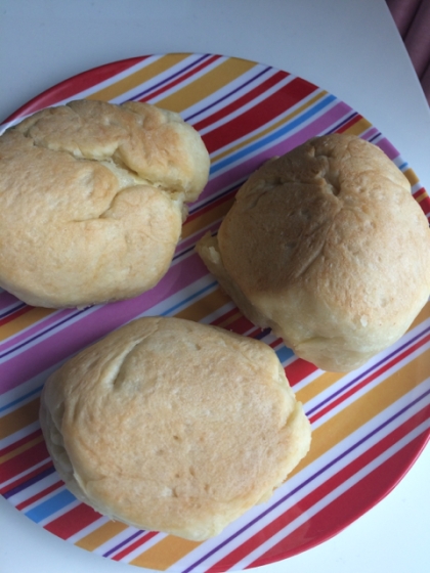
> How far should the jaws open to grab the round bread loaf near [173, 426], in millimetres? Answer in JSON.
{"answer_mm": 98}
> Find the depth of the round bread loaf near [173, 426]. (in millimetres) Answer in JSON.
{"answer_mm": 311}
